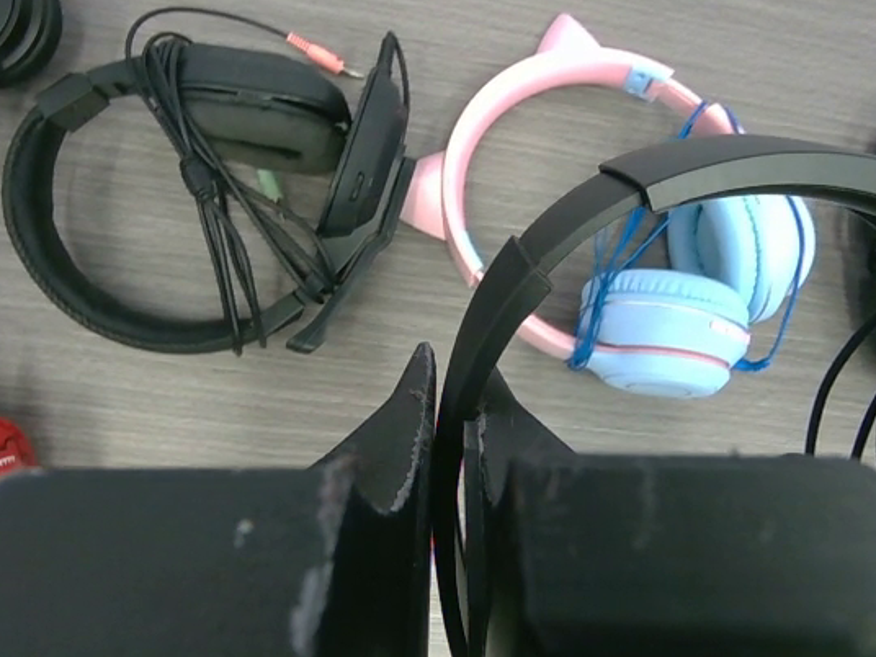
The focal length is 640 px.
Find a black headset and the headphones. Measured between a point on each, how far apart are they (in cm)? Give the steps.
Black headset: pixel (260, 110), depth: about 29.0 cm
Headphones: pixel (2, 4), depth: about 28.8 cm
Difference in the image plane: about 12.6 cm
Depth difference = 29.0 - 28.8 = 0.2 cm
Straight-line distance = sqrt(difference in the image plane^2 + depth difference^2) = sqrt(12.6^2 + 0.2^2) = 12.6 cm
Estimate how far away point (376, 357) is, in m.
0.351
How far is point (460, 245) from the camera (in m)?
0.333
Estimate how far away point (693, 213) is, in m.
0.352
